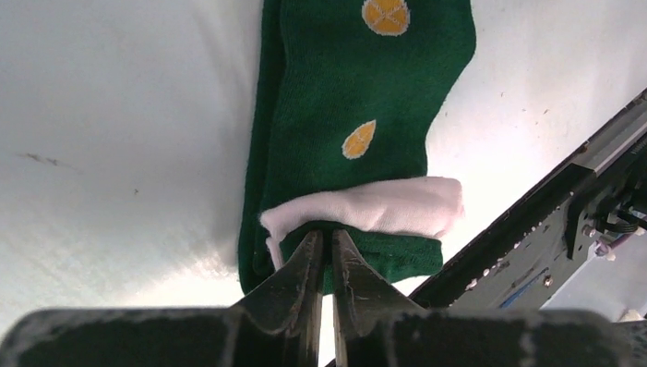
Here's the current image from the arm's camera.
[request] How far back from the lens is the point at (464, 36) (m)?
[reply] Approximately 0.150 m
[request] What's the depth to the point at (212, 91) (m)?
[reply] Approximately 0.122 m
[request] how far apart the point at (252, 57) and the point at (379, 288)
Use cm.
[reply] Approximately 8.0 cm
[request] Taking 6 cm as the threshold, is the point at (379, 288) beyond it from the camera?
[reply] Yes
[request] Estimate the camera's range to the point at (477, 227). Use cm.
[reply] Approximately 24.7 cm
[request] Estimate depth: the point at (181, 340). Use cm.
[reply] Approximately 3.2 cm
